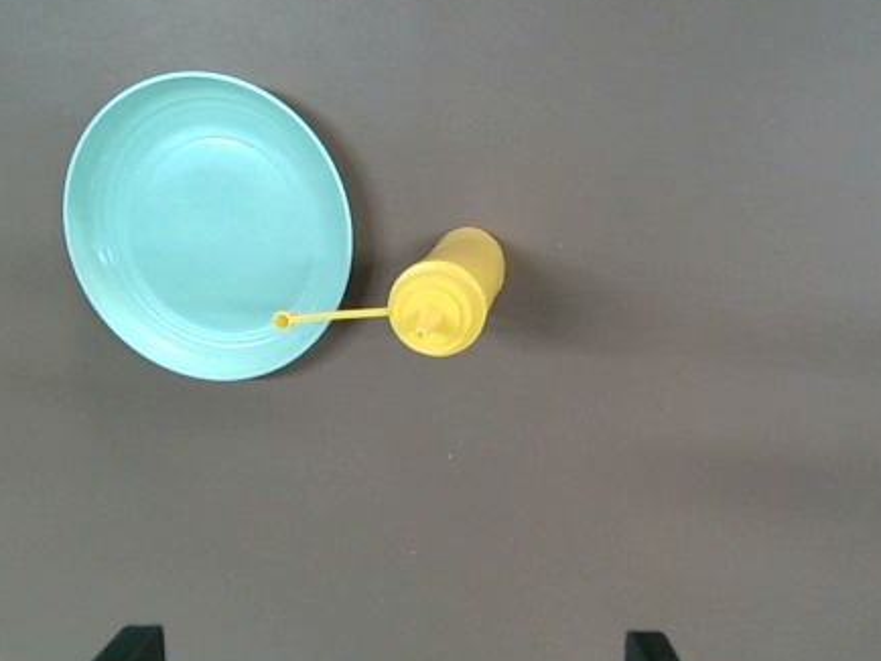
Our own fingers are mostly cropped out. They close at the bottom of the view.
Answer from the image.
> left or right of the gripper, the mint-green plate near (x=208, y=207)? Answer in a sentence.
It's left for the mint-green plate near (x=208, y=207).
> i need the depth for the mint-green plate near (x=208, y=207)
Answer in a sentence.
The depth is 52.3 centimetres.
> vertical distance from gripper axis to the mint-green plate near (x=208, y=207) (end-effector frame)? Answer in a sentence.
Nudge it 12.0 centimetres up.
